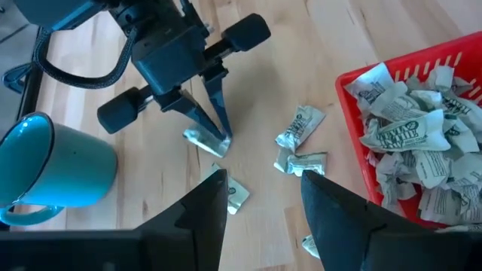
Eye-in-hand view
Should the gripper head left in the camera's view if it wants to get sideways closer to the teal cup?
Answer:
yes
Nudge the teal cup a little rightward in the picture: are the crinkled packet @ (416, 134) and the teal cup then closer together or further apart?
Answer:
closer together
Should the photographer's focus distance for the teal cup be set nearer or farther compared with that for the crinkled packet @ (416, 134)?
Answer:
farther
